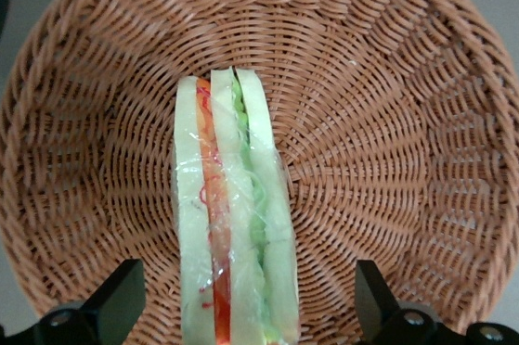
Prompt: Say how far the tool tip is from the round brown wicker basket at (x=397, y=109). Use mm.
Response: 134 mm

